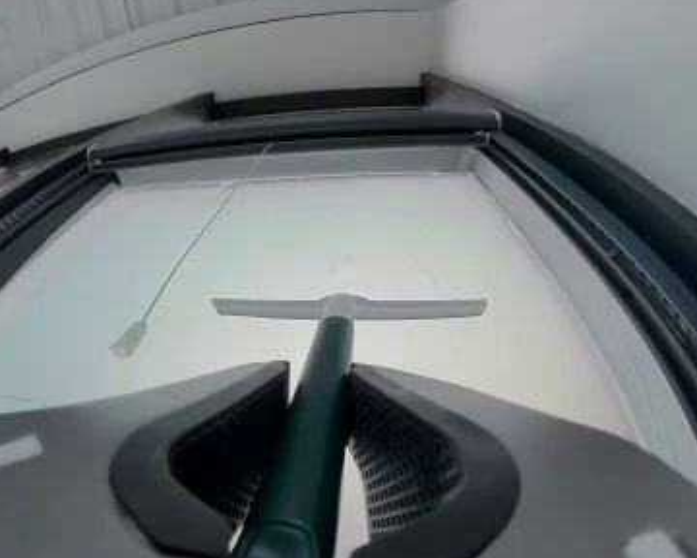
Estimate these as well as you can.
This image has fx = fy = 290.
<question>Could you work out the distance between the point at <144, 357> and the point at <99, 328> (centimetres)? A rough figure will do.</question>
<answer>8</answer>
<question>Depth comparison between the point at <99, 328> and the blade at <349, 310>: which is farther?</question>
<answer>point at <99, 328></answer>
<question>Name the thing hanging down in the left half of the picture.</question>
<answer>It is a thin pull cord with a pale handle at its end.</answer>
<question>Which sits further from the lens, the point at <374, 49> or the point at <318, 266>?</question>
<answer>point at <374, 49></answer>
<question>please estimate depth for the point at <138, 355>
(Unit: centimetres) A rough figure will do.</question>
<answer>24</answer>
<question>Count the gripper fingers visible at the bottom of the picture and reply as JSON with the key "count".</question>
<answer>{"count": 2}</answer>
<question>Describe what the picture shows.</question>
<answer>A gripper holds a squeegee with a dark green handle up toward a large pale panel in a dark frame, with a pull cord hanging to the left.</answer>
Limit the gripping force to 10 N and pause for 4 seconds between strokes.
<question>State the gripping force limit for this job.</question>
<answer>10 N</answer>
